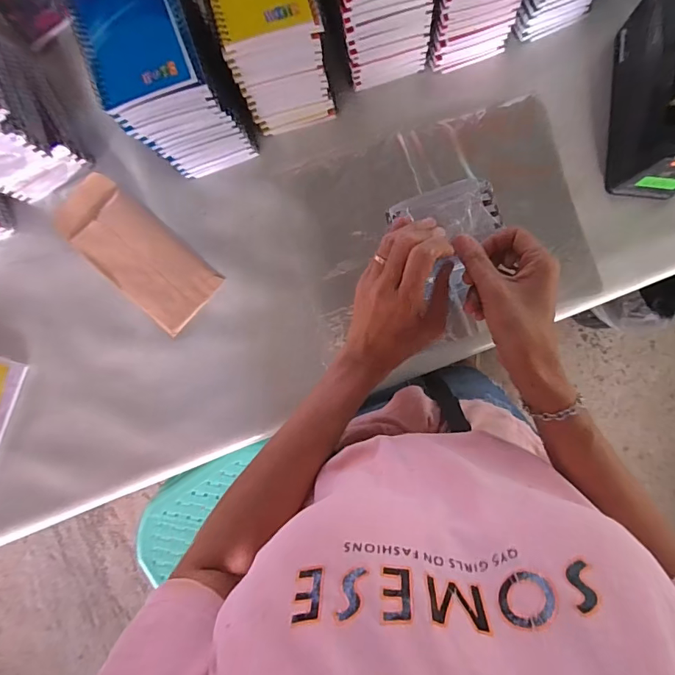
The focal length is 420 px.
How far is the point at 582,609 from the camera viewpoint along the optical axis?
0.19 metres

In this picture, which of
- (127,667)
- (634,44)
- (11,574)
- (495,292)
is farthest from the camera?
(11,574)

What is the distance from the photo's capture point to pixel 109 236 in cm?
51.3

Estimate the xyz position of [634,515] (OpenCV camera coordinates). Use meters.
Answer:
(0.212, 0.125, 0.287)

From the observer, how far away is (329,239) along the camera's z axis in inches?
19.56

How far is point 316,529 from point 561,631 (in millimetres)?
130

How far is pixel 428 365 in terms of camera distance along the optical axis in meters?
0.49

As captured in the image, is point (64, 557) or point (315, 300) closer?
point (315, 300)

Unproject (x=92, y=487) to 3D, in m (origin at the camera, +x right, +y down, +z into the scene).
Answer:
(-0.276, 0.170, 0.530)

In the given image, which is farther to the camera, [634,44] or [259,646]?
[634,44]

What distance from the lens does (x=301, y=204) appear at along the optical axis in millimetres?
498

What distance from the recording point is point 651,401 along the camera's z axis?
1.17 metres

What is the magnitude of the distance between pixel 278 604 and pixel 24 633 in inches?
59.56

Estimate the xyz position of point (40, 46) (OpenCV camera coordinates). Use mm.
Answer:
(-330, -329, 501)

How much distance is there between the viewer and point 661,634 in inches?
6.89

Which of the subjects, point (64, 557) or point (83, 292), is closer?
point (83, 292)

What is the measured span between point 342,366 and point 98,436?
1.031 feet

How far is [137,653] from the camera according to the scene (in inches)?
10.56

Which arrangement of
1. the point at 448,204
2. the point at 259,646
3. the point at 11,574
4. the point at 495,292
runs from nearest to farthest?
the point at 259,646 → the point at 495,292 → the point at 448,204 → the point at 11,574

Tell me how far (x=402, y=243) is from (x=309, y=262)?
19.2cm

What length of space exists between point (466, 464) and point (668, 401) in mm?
1238

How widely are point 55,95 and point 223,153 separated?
20.6cm

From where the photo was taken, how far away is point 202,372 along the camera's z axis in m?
0.51
